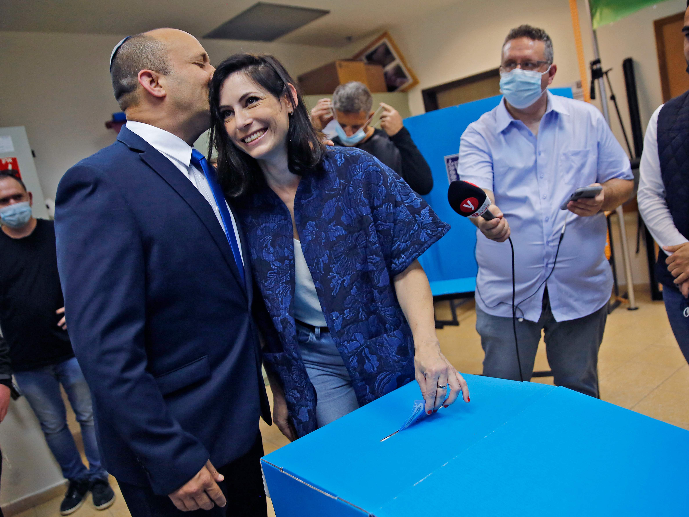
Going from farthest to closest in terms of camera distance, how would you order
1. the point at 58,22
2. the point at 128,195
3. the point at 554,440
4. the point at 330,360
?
1. the point at 58,22
2. the point at 330,360
3. the point at 128,195
4. the point at 554,440

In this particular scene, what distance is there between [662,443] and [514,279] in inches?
38.0

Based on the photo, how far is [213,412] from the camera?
1016mm

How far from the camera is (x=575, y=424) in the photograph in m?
0.80

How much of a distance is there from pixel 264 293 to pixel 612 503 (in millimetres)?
798

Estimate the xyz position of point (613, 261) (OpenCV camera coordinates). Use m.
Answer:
(2.35, 0.02, 4.29)

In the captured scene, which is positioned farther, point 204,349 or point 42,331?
point 42,331

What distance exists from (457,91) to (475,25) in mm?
707

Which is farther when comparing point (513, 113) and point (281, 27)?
point (281, 27)

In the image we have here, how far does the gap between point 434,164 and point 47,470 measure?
3.01 m

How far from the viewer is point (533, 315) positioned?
1.69 meters

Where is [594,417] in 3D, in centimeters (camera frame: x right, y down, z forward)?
(41, 26, 81)

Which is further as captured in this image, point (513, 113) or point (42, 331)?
point (42, 331)

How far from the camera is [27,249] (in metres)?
2.50

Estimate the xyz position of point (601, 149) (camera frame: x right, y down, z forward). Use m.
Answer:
(0.87, -0.37, 1.67)

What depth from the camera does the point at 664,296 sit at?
158cm

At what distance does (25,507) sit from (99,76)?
140 inches

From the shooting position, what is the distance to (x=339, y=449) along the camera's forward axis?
0.84m

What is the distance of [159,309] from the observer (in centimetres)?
97

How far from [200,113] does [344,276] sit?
518 mm

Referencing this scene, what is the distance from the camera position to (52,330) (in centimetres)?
252

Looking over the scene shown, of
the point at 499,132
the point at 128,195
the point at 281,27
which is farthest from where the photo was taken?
the point at 281,27

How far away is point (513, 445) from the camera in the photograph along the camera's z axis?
2.50 feet
